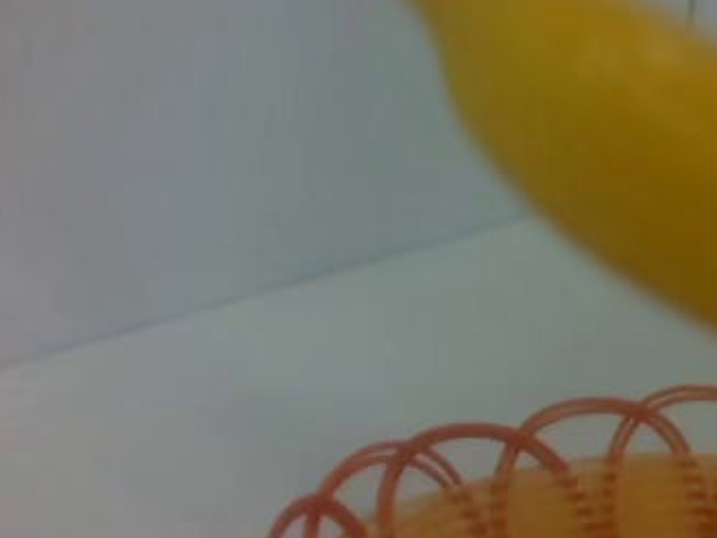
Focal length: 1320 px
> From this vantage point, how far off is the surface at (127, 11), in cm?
42
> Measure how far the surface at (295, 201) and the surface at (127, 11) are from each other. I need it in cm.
10
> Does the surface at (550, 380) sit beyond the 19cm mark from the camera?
yep
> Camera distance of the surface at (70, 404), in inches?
16
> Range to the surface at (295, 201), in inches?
19
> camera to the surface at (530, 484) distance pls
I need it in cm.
32
